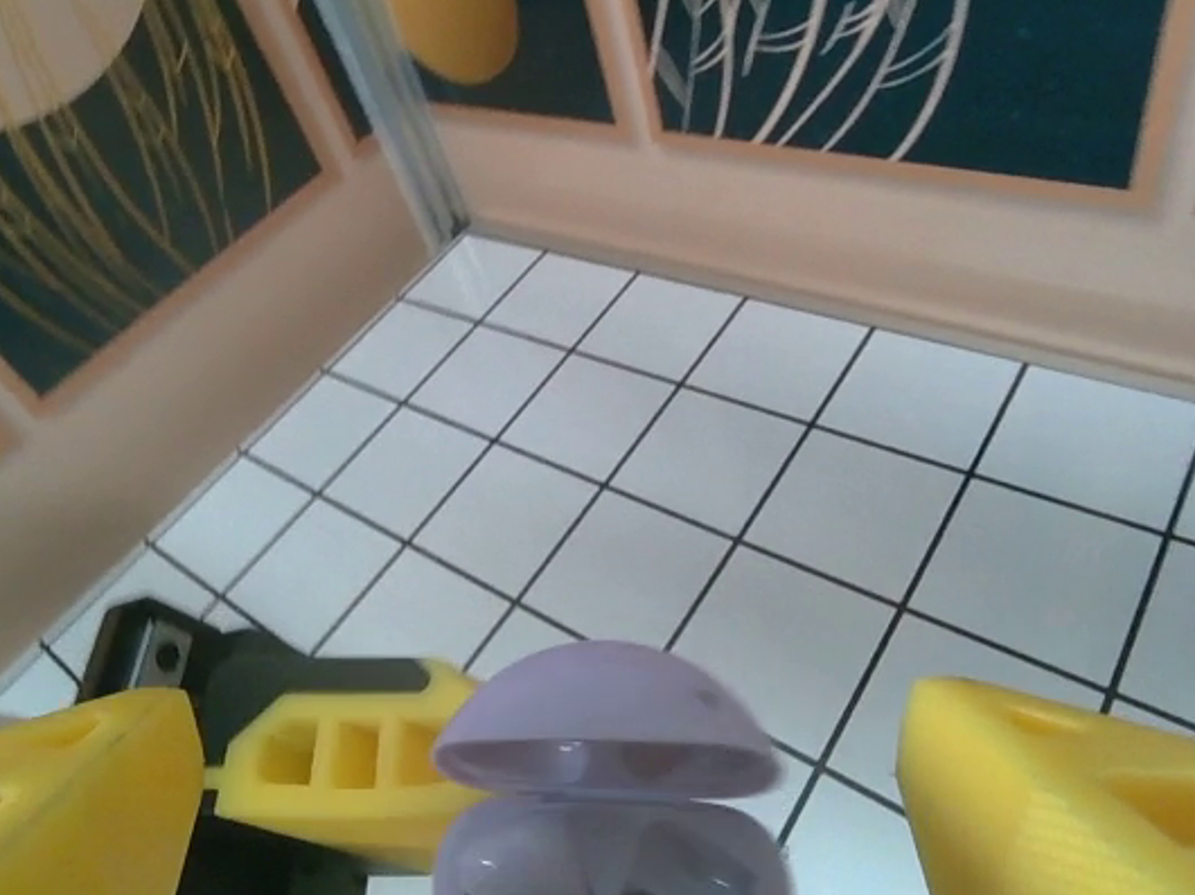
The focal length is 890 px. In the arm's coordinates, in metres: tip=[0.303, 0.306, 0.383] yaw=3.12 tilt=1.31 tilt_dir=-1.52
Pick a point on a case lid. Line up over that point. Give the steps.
Case lid: pixel (596, 718)
Going straight down, the gripper lands at: (620, 860)
Offset right in the image ≈ 0.002 m
Offset up in the image ≈ 0.012 m
Image right, in the arm's axes = (cos(yaw), sin(yaw)) = (cos(3.12), sin(3.12)) = (-1.000, 0.022)
Image up, in the arm's axes = (-sin(yaw), cos(yaw)) = (-0.022, -1.000)
Move = offset right × image right + offset up × image up = 0.002 × (-1.000, 0.022) + 0.012 × (-0.022, -1.000) = (-0.002, -0.012) m
Goal = tip + move = (0.303, 0.306) + (-0.002, -0.012) = (0.301, 0.294) m
Distance to move = √((-0.002)² + (-0.012)²) = 0.012 m
Lined up before the move (within 0.02 m)? 0.012 < 0.02, so yes
